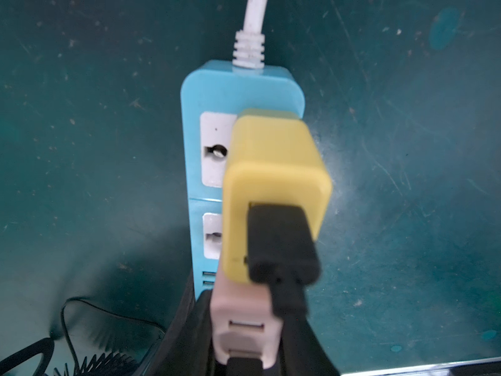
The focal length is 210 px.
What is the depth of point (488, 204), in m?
0.14
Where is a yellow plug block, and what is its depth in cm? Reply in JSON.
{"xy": [275, 171], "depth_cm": 6.2}
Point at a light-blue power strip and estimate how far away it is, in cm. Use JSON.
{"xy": [221, 88], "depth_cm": 8.5}
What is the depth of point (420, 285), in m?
0.18
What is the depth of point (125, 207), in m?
0.16
